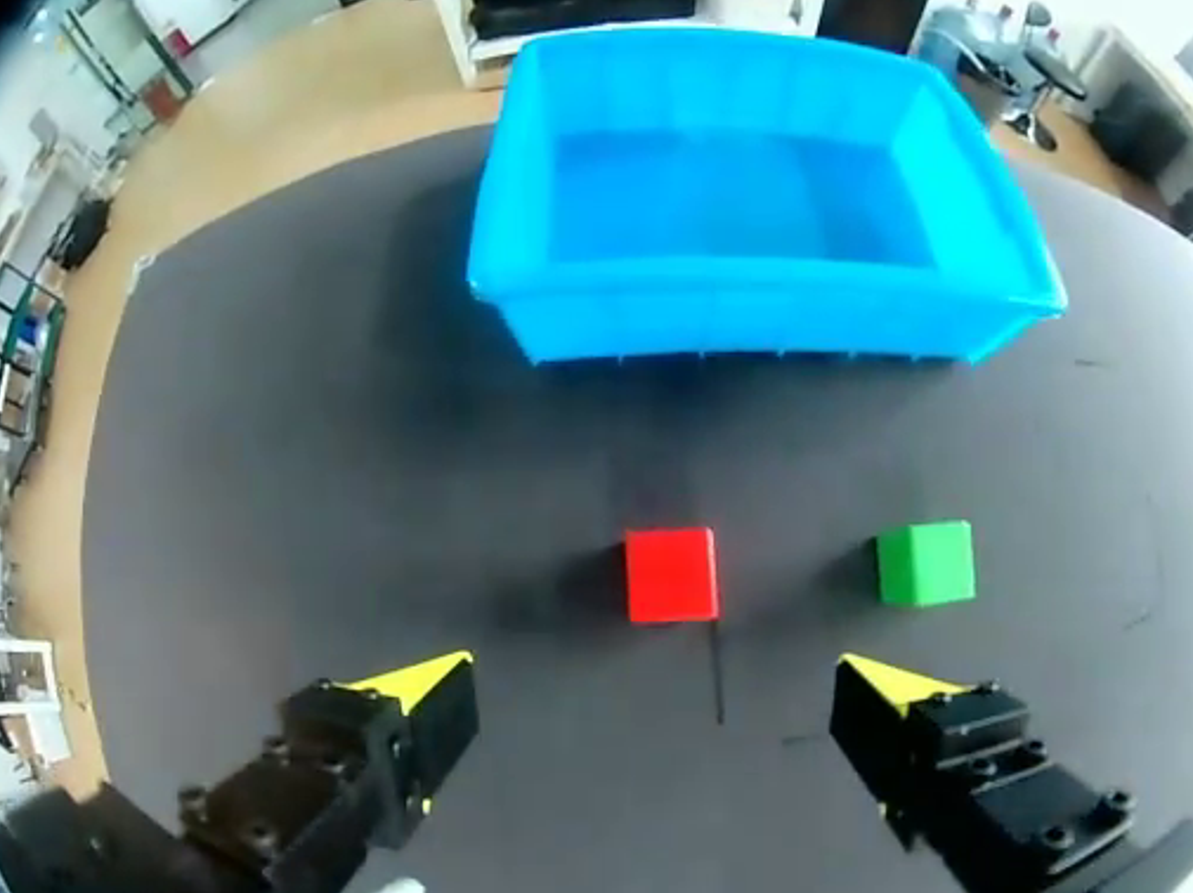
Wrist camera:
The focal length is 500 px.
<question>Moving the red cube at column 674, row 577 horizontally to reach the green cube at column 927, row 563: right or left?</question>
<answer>right</answer>
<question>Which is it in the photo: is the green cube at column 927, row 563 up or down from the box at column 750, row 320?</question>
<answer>down</answer>
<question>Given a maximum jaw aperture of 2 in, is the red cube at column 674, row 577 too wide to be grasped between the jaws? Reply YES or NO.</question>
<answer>NO</answer>
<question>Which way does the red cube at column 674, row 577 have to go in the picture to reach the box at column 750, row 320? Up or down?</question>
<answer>up</answer>
